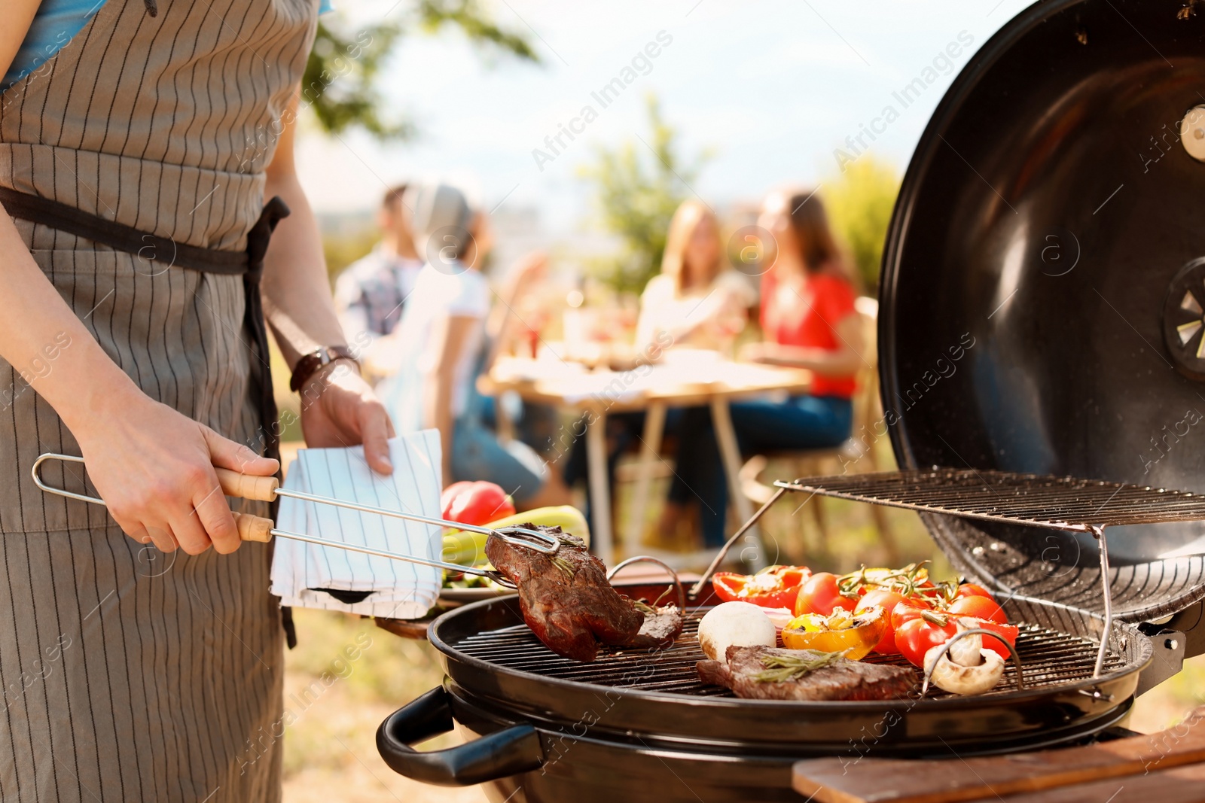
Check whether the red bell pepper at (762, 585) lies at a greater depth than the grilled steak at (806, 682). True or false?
true
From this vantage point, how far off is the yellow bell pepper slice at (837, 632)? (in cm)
110.5 centimeters
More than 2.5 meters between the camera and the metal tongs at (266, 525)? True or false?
false
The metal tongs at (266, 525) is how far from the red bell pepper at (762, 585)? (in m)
0.452 meters
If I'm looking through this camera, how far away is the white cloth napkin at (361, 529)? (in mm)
1164 millimeters
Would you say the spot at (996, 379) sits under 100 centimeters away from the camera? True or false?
false
